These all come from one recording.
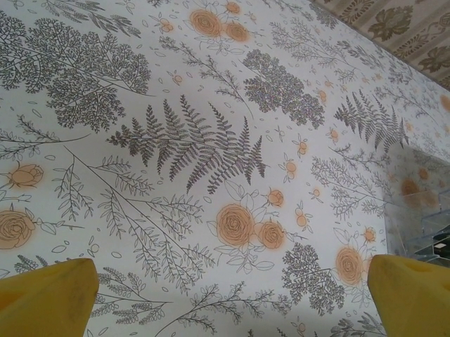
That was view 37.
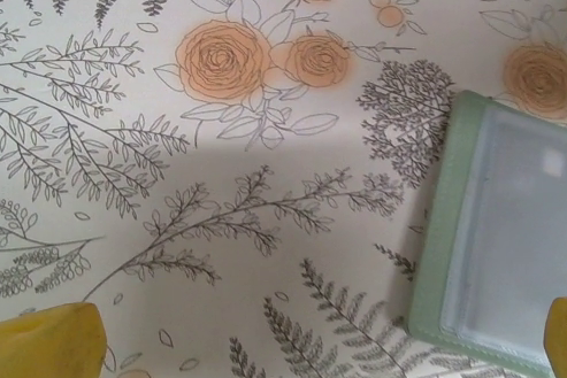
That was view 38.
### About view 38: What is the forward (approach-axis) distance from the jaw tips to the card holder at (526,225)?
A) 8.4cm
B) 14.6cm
A

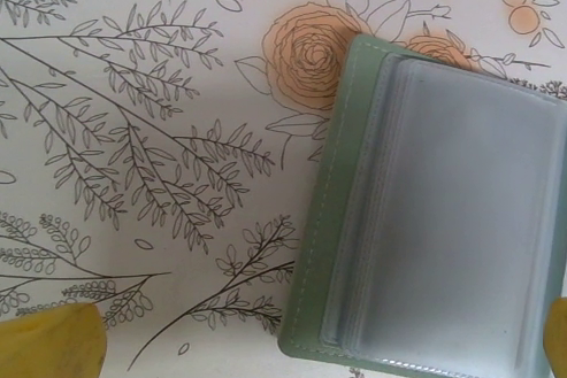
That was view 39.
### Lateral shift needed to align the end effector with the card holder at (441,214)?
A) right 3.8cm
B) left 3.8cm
A

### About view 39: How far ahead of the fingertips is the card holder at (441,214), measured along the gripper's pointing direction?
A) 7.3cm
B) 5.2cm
B

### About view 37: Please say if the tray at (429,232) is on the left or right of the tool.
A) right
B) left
A

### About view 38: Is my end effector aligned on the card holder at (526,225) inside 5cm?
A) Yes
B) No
B

